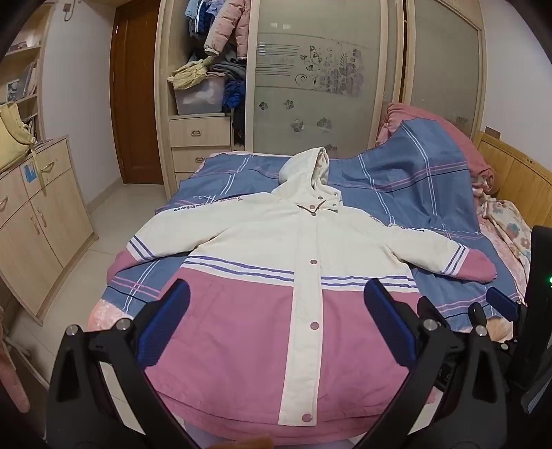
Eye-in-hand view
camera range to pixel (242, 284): 38.5 cm
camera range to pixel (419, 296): 36.9 cm
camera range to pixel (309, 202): 62.0 cm
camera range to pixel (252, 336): 30.0 cm
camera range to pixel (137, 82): 128.0 cm
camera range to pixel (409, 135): 77.2 cm
